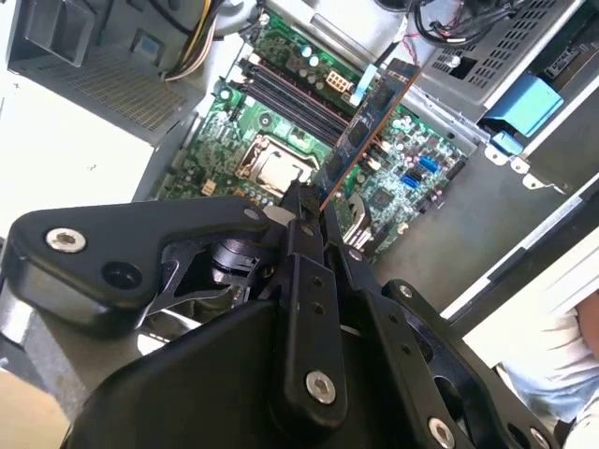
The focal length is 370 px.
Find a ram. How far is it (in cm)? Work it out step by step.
Location: (370, 112)
Opposite edges: (319, 188), (408, 63)
Size in pixels = sqrt((408 - 319)^2 + (188 - 63)^2) = 153 px
True size ≈ 5.9 cm
Distance from the camera = focal length * true size / size in pixels = 370 * 5.9 / 153 = 14.3 cm
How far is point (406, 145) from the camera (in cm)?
37.0
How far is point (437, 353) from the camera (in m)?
0.099
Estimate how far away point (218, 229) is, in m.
0.099
